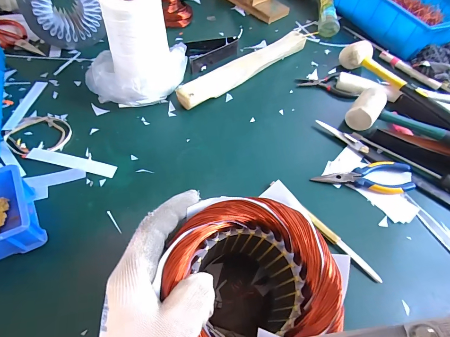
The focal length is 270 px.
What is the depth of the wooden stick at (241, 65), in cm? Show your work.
Opposite edges: (178, 101), (307, 38)
Physical size across the view ~ 28.9 cm
Size in pixels = sqrt((307 - 178)**2 + (101 - 38)**2) = 144 px
Distance from the camera = focal length * physical size / size in pixels = 270 * 28.9 / 144 = 54.2 cm
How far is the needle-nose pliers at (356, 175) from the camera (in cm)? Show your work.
Opposite edges: (309, 179), (411, 179)
Physical size across the view ~ 15.7 cm
Size in pixels = 411 - 309 = 102 px
Distance from the camera = focal length * physical size / size in pixels = 270 * 15.7 / 102 = 41.6 cm
